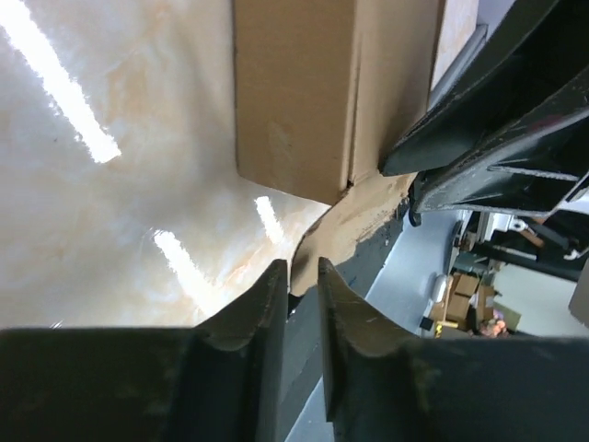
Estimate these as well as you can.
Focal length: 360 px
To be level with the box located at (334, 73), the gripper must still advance 0.052 metres.
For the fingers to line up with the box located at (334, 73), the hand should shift 0.012 metres right.
